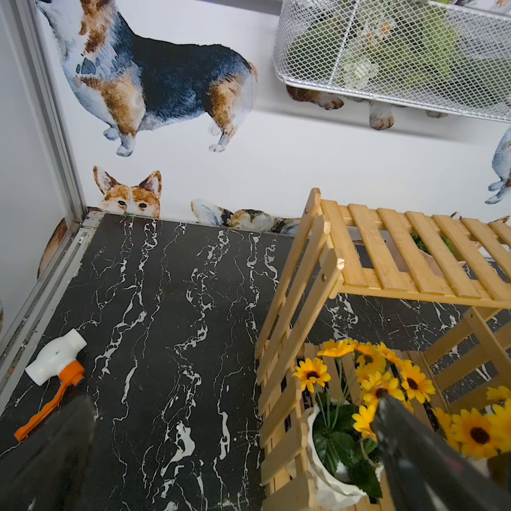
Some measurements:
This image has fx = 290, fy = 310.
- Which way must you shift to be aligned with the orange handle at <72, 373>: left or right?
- left
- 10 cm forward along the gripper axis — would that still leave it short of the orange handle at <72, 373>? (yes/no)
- yes
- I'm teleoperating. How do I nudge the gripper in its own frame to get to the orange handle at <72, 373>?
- left by 21.7 cm, down by 22.2 cm, forward by 20.8 cm
